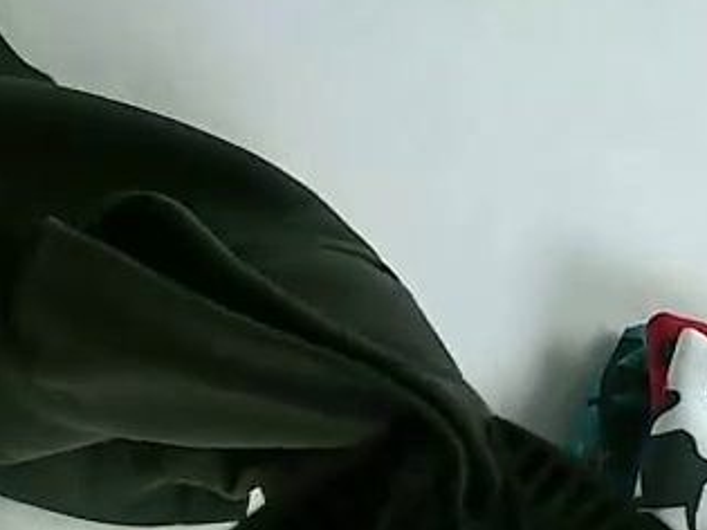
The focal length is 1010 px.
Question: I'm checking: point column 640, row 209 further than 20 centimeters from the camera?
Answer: yes

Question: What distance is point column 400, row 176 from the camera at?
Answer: approx. 34.2 centimeters

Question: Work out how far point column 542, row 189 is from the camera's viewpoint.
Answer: approx. 34.7 centimeters

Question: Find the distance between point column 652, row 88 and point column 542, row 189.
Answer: approx. 5.9 centimeters

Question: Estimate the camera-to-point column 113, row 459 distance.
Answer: approx. 29.5 centimeters

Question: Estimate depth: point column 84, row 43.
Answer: approx. 34.1 centimeters

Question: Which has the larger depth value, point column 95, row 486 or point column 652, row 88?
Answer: point column 652, row 88

